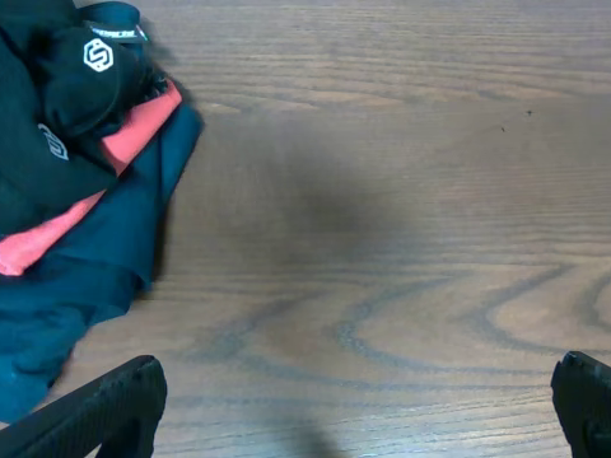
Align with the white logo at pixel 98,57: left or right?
left
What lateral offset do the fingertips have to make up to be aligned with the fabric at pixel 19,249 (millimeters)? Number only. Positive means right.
-210
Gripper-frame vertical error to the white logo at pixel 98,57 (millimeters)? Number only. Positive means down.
-55
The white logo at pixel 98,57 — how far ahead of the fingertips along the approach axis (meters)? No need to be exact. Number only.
0.22
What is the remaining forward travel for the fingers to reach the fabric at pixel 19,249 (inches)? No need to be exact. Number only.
6
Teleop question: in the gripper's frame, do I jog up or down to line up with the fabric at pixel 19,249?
down
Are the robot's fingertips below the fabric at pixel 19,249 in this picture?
yes
